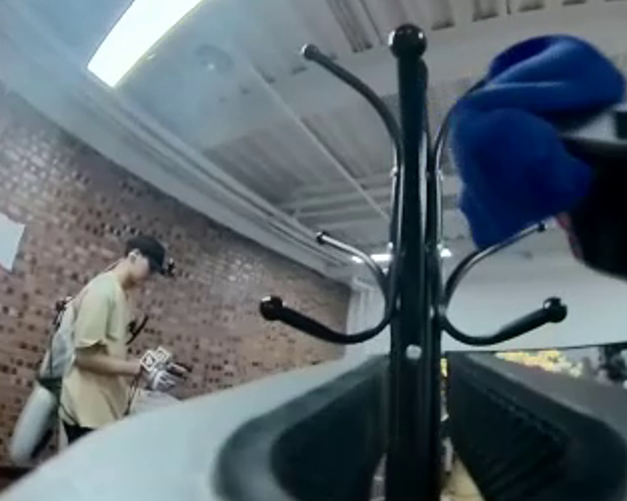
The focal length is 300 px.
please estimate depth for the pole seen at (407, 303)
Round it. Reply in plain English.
From the lens, the pole seen at (407, 303) is about 23 cm away.
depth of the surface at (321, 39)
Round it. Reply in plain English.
Looking through the camera, the surface at (321, 39) is about 145 cm away.
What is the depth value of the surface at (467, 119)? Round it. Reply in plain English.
The surface at (467, 119) appears at a camera distance of 12 cm.
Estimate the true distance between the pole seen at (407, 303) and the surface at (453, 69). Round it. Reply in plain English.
As the crow flies, the pole seen at (407, 303) to the surface at (453, 69) is 142 cm.
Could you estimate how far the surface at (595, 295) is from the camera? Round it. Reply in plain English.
Judging by eye, the surface at (595, 295) is 270 cm from the camera.
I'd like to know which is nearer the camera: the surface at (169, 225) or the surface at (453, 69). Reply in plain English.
Of the surface at (169, 225) and the surface at (453, 69), nearest the camera position is the surface at (453, 69).
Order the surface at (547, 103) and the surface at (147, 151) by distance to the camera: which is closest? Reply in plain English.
Between the surface at (147, 151) and the surface at (547, 103), the nearer to the camera turns out to be the surface at (547, 103).
